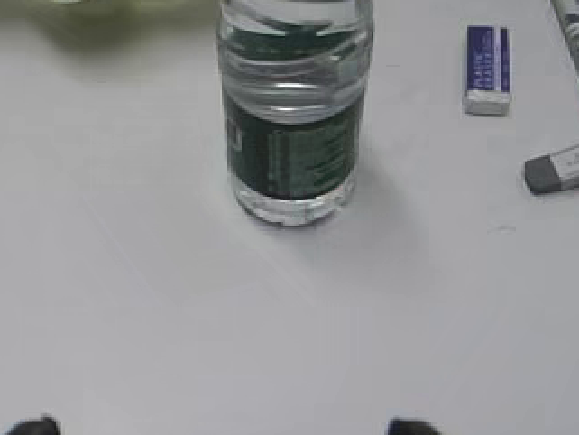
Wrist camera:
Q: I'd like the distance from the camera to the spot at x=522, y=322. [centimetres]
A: 38.2 centimetres
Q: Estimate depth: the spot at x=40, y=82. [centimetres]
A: 44.9 centimetres
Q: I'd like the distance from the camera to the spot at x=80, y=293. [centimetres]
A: 38.4 centimetres
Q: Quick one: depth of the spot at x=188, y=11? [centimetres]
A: 47.5 centimetres
